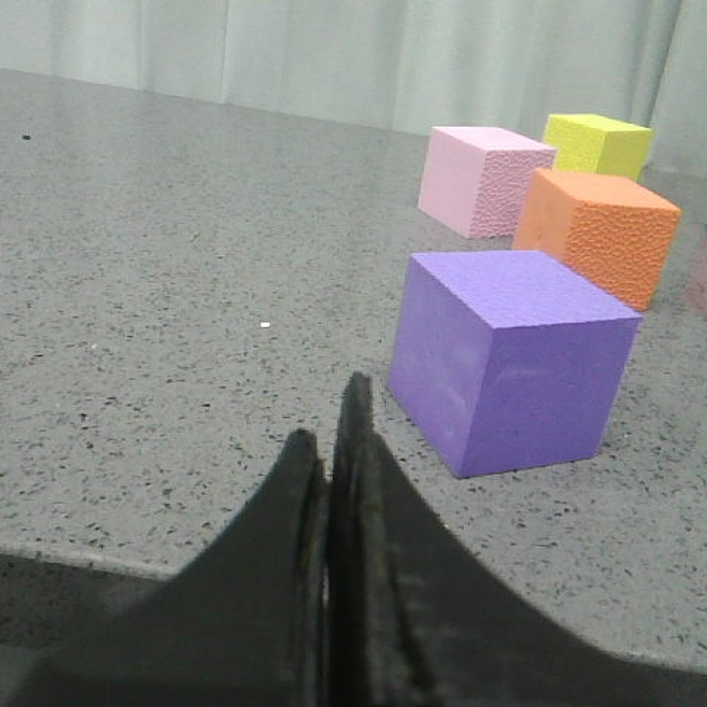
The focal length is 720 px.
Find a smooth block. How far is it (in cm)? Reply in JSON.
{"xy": [513, 346], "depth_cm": 23.0}
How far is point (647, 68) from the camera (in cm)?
71.9
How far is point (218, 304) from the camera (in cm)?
34.5
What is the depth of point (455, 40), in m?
0.726
